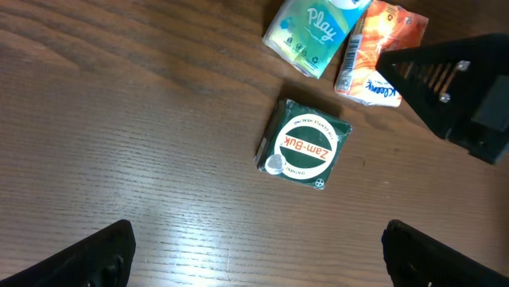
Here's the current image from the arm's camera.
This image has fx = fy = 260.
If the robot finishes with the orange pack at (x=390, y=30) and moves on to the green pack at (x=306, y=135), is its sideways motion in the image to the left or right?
left
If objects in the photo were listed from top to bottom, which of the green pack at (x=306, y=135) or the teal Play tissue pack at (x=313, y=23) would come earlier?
the teal Play tissue pack
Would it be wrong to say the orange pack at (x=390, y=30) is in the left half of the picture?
yes
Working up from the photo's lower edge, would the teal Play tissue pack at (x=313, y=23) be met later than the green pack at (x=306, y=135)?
yes
